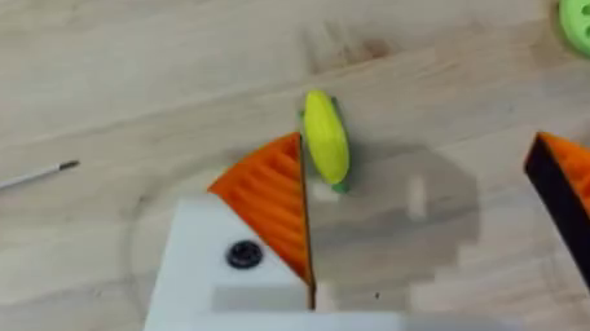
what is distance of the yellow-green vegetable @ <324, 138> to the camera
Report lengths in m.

I'd say 0.400 meters.

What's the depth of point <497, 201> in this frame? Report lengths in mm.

Estimated at 414 millimeters.

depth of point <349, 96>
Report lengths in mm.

The depth is 430 millimeters.

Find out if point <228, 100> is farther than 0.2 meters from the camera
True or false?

True.

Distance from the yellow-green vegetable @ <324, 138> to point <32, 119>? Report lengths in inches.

About 10.7 inches, straight-line.

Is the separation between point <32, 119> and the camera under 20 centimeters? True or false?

False.

